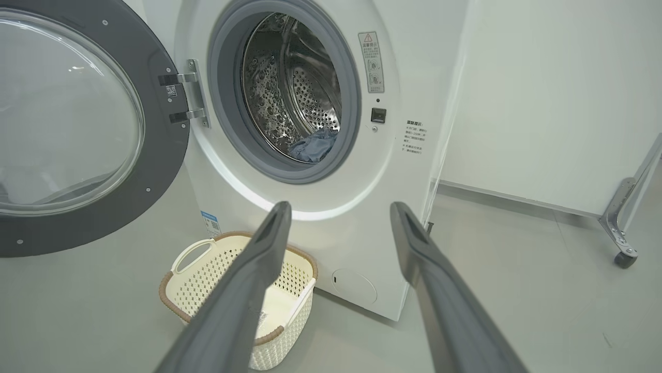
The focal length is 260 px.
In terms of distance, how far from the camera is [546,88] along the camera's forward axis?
73.9 centimetres

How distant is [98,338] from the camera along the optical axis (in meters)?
0.51

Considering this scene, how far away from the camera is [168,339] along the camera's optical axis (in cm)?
51.2

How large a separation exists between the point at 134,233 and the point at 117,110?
0.56m

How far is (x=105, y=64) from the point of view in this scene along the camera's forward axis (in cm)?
36.1

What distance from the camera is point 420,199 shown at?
1.230 feet

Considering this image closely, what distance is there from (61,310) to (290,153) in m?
0.64

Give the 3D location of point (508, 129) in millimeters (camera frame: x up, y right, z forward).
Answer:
(178, 578, 822)

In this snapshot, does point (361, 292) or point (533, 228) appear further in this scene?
point (533, 228)

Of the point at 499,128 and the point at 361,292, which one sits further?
the point at 499,128

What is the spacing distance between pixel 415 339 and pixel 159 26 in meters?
0.78

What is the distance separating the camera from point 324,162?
0.44 metres

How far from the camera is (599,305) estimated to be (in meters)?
0.59

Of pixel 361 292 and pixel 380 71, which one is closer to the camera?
pixel 380 71

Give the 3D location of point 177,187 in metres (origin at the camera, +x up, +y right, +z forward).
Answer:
(-0.014, -0.608, 1.023)

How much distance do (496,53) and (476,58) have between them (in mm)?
54

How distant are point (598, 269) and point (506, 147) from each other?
1.409 feet

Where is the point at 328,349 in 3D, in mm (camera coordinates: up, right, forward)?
(-327, -2, 506)

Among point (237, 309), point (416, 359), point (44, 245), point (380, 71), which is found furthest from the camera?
point (416, 359)

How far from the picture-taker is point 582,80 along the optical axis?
2.236 feet

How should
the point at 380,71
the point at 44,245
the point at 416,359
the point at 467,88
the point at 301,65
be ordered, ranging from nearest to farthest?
the point at 380,71 < the point at 44,245 < the point at 416,359 < the point at 301,65 < the point at 467,88

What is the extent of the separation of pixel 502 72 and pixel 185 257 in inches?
39.50

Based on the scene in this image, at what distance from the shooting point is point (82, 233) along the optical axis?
417mm
